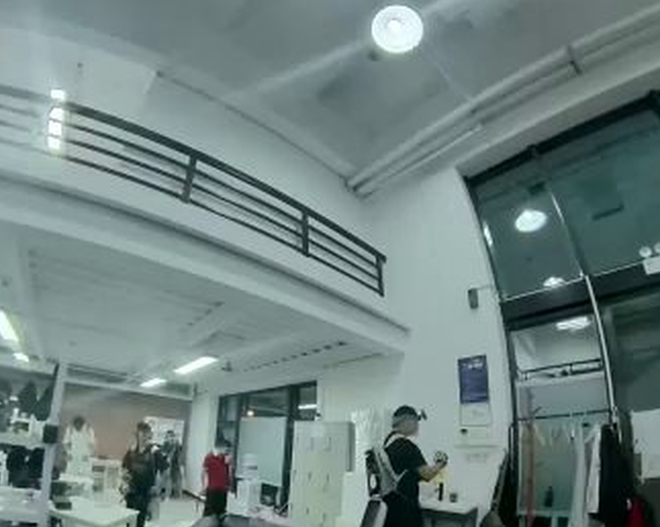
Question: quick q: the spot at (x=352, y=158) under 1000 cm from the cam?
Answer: Yes

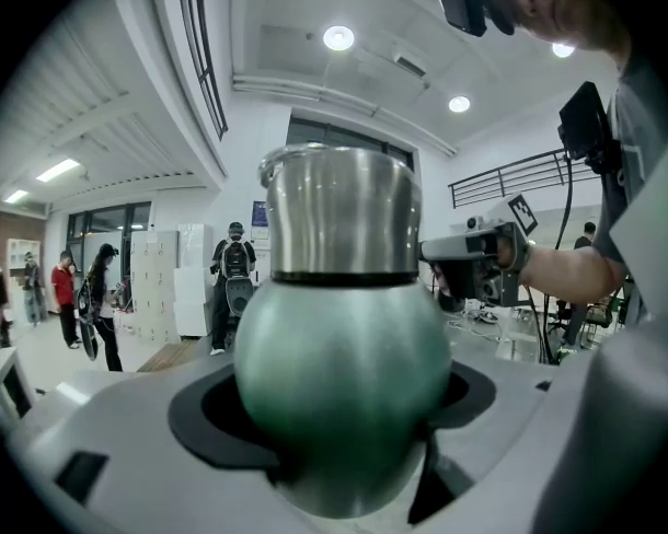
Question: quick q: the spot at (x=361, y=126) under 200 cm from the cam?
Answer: No

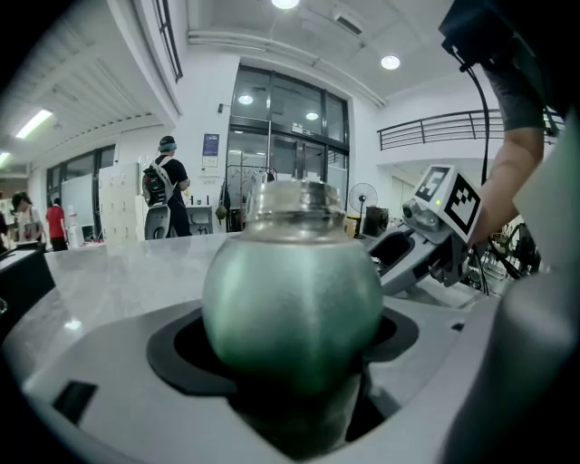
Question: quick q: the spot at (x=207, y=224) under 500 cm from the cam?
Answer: Yes

